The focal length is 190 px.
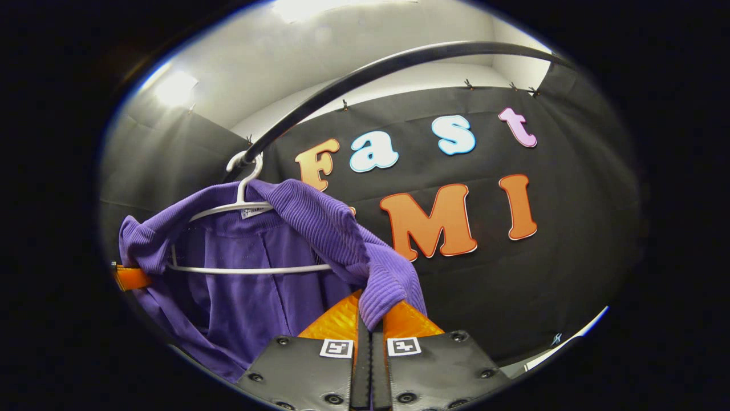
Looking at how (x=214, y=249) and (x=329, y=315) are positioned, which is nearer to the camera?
(x=329, y=315)

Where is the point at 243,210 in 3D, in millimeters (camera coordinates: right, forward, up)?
(-168, 207, -2)

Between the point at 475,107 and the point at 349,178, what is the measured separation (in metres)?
0.90

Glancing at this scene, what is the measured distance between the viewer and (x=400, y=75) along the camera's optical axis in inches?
49.36

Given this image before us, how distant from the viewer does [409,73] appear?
1.23 metres

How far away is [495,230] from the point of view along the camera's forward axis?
0.63m

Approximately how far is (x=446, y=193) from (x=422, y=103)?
65.1cm

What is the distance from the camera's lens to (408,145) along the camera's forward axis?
31.83 inches

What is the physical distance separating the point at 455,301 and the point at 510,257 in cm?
32.1

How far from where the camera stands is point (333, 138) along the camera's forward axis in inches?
36.61

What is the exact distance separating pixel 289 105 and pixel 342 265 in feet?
6.66

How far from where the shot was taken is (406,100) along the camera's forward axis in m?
0.89

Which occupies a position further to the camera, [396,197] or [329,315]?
[396,197]

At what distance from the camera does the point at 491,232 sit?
2.086 feet

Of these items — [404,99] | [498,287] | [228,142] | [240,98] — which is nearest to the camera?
[498,287]

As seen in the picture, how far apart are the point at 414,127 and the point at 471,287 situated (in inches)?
35.38

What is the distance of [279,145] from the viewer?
102.0cm

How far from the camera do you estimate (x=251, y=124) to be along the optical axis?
5.158ft

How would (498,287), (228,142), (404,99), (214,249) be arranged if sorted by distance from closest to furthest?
(214,249), (498,287), (228,142), (404,99)

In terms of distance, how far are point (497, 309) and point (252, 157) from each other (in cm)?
102.5

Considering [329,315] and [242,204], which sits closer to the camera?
[329,315]

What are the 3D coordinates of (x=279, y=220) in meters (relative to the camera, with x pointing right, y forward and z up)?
(-0.111, 0.212, -0.015)

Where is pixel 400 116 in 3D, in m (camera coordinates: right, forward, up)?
(0.181, 0.870, 0.576)
